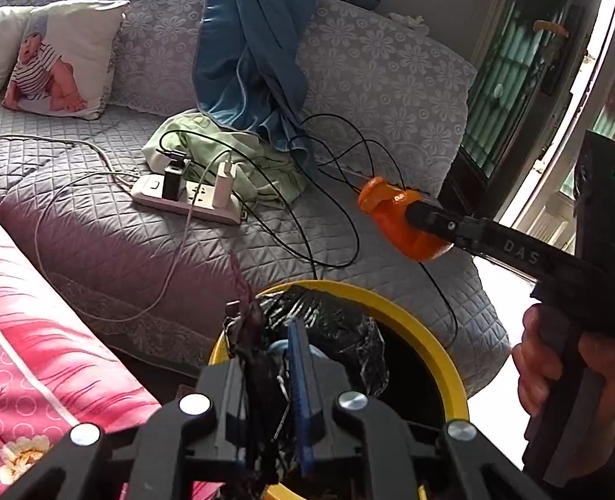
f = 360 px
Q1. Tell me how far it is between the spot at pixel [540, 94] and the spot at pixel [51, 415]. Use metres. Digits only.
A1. 1.249

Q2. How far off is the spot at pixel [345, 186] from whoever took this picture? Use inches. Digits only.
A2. 35.2

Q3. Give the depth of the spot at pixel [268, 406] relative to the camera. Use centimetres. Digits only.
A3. 9.3

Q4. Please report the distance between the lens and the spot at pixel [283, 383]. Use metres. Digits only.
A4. 0.099

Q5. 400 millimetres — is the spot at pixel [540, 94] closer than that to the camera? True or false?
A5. false

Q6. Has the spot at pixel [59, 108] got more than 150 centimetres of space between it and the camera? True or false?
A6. false

